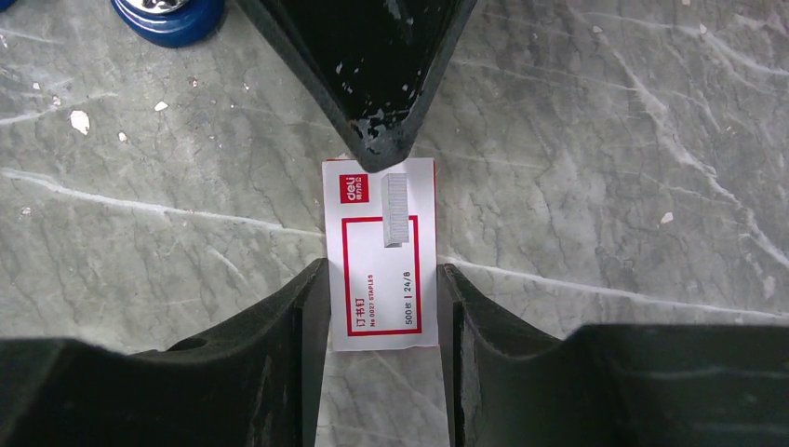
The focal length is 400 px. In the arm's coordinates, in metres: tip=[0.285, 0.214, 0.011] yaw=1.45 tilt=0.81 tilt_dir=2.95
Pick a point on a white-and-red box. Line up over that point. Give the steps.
White-and-red box: pixel (381, 278)
Going straight down, the gripper lands at: (386, 272)
Offset right in the picture ≈ -0.002 m
Offset up in the picture ≈ -0.001 m
Picture right, in the arm's axes = (cos(yaw), sin(yaw)) = (cos(1.45), sin(1.45)) = (0.121, 0.993)
Picture up, in the arm's axes = (-sin(yaw), cos(yaw)) = (-0.993, 0.121)
Move = offset right * picture right + offset up * picture up = -0.002 * (0.121, 0.993) + (-0.001) * (-0.993, 0.121) = (0.001, -0.002) m
Target = tip + move = (0.285, 0.214) + (0.001, -0.002) = (0.286, 0.212) m
Distance to move = sqrt(0.001^2 + (-0.002)^2) = 0.002 m
Lined up before moving (within 0.02 m)? 0.002 < 0.02, so yes
